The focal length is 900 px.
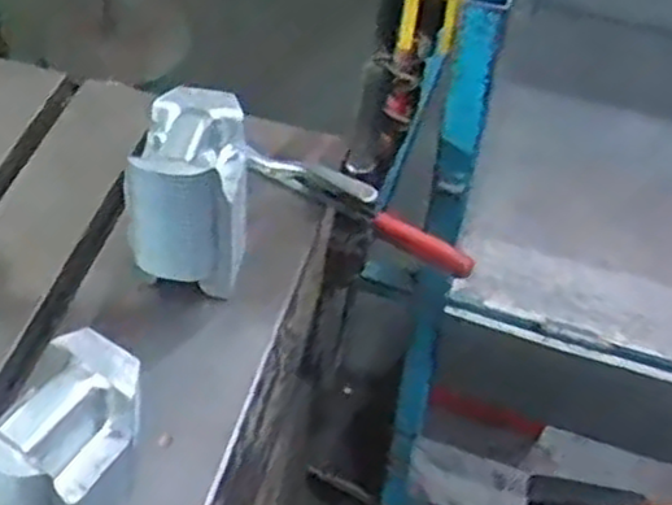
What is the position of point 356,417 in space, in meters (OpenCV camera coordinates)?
(0.040, 0.337, 1.840)

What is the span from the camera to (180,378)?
68.7 centimetres

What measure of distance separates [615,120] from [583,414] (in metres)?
0.452

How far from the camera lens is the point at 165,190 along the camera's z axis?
0.644 metres

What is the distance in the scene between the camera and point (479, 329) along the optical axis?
108.8 cm

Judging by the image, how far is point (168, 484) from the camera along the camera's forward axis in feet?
2.101

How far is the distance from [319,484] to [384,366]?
25.9 centimetres

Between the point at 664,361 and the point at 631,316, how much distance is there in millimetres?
78

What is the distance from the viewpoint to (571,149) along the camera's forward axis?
1.380 meters

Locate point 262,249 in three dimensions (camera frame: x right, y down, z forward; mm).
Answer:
(-59, -2, 715)

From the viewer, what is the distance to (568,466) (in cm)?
154.0

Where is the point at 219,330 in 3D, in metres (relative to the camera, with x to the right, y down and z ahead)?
(-0.093, 0.062, 0.712)

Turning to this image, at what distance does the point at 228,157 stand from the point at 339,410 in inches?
47.26

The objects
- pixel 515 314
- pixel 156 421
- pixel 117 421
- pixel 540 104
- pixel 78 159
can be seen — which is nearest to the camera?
pixel 117 421

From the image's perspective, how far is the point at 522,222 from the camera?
57.03 inches

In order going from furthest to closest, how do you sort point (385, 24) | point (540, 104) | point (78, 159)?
point (540, 104) → point (385, 24) → point (78, 159)

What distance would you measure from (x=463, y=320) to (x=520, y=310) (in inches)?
2.71

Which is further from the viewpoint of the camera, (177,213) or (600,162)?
(600,162)

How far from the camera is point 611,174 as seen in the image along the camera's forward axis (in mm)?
1380

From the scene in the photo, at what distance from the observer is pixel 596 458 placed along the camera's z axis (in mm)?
1524

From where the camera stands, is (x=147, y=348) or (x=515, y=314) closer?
(x=147, y=348)

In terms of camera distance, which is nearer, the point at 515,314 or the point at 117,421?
the point at 117,421

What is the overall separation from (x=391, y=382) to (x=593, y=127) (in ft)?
2.228
